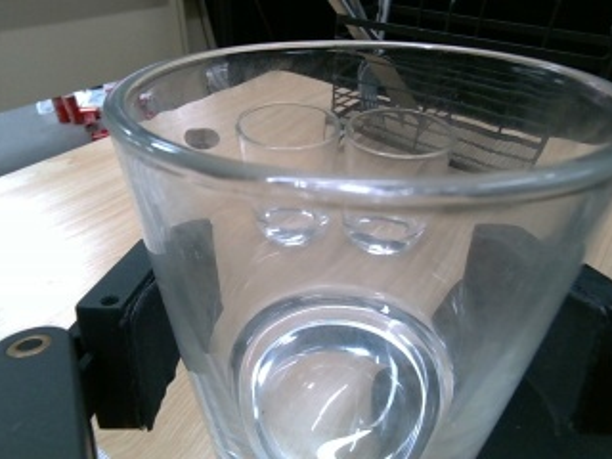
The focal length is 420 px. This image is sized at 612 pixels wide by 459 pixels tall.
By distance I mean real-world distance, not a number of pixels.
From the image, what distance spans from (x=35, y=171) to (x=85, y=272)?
0.174 m

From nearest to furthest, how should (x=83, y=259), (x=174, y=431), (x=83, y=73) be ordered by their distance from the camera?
(x=174, y=431) → (x=83, y=259) → (x=83, y=73)

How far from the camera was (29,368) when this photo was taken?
0.062m

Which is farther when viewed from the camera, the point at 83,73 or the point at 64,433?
the point at 83,73

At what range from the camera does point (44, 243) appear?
0.987 ft

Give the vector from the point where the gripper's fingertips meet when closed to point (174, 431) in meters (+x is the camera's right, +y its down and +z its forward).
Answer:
(-0.070, 0.088, 0.080)

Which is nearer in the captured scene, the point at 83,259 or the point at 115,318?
the point at 115,318

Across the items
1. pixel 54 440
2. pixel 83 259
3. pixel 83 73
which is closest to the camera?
pixel 54 440

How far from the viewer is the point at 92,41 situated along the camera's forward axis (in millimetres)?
1493

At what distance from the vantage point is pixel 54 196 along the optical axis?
13.86 inches

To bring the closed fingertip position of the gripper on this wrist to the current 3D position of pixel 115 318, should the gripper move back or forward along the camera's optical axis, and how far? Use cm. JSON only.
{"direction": "back", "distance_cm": 4.4}

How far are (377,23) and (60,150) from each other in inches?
75.09

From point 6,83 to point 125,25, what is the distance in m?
0.484

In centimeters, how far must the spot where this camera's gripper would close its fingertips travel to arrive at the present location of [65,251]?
25.6

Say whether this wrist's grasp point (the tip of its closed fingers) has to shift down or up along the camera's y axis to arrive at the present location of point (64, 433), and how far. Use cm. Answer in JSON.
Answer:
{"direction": "down", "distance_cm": 1.8}

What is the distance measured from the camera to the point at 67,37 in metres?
1.419

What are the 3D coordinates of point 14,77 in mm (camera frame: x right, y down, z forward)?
(-954, -498, 1334)

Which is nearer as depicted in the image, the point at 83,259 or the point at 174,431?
the point at 174,431

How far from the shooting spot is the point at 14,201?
0.344 metres

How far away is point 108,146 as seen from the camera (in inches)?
16.97

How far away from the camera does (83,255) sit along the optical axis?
29.2 cm

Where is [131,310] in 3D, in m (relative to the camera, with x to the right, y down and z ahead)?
(-0.031, 0.014, 0.072)

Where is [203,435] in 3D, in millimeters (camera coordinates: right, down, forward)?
(-48, 96, 193)

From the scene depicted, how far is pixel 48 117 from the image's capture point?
2125 millimetres

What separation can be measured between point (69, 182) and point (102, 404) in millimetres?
352

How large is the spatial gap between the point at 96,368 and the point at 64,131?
90.21 inches
